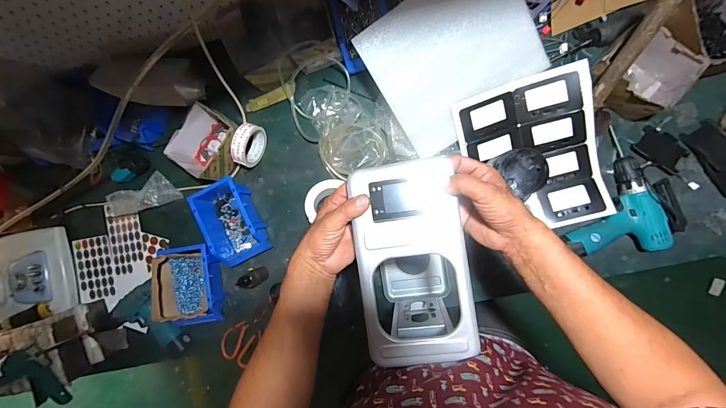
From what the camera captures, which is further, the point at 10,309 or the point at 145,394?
the point at 145,394

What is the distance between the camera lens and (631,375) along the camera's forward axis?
1.056 feet

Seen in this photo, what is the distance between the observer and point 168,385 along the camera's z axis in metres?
1.567

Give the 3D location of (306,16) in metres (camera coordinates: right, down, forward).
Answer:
(-0.130, -0.435, 0.742)

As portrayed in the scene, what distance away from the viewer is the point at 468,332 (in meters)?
0.393

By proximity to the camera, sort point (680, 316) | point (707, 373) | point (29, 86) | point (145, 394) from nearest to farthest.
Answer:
point (707, 373) → point (29, 86) → point (680, 316) → point (145, 394)

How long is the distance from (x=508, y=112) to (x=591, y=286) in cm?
41.0

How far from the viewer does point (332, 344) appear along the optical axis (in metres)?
0.666

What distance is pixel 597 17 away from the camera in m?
0.646

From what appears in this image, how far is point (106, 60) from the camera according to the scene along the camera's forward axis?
72.4 cm

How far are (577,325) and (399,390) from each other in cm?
20.8

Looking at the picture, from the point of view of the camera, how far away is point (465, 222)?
431mm

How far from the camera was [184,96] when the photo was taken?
71.4 cm

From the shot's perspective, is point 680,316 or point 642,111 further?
point 680,316

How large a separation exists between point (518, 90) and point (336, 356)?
649 mm

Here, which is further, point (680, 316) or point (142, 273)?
point (680, 316)

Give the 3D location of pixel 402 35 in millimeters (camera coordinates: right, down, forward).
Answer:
(72, -307, 584)

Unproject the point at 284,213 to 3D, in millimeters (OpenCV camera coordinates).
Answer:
(-187, 22, 769)

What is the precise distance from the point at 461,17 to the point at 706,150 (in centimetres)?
55.0

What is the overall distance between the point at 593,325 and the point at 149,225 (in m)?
0.930

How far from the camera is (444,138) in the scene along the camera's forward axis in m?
0.664

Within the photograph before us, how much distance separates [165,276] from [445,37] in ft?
2.529

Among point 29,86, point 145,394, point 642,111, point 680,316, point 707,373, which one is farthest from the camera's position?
point 145,394
